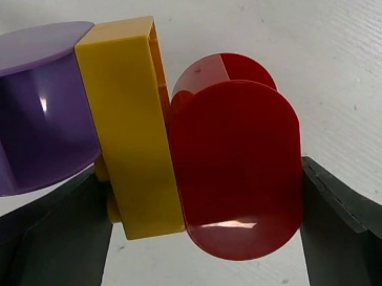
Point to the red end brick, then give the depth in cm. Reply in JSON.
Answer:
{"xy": [235, 164], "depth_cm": 12.0}

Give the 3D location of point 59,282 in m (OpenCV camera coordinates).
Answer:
(-0.030, 0.032, 0.099)

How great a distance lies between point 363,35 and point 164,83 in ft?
0.571

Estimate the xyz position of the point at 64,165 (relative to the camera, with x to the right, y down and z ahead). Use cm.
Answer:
(-3.3, 0.6, 11.1)

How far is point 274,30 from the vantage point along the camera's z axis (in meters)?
0.258

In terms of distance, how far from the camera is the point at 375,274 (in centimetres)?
7.1

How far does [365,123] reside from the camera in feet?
0.826

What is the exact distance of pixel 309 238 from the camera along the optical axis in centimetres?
12.6

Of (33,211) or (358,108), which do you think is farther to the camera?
(358,108)

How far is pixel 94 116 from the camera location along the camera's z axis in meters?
0.111

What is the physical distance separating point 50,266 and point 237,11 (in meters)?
0.211

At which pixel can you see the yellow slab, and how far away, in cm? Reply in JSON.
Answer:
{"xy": [130, 132], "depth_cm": 11.4}

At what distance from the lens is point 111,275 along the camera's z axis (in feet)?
1.118

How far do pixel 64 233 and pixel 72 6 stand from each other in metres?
0.240

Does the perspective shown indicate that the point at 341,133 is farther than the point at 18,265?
Yes

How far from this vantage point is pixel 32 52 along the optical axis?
0.345 ft

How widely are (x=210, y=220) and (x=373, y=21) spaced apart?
0.179 m

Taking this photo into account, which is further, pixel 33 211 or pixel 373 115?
pixel 373 115

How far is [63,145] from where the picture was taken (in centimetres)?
11.1
